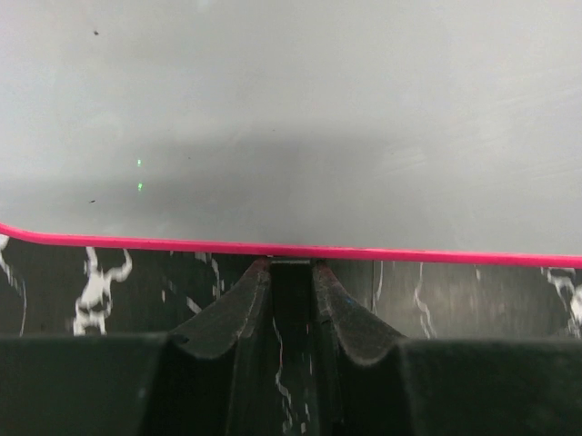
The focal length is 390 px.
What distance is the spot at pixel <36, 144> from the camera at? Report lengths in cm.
15.3cm
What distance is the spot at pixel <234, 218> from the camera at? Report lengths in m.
0.149m
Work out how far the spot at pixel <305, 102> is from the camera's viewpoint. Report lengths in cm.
14.2cm
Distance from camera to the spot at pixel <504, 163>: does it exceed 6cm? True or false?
True
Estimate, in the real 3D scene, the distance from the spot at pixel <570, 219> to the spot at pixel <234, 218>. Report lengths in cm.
12.0cm
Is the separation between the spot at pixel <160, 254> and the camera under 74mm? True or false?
False
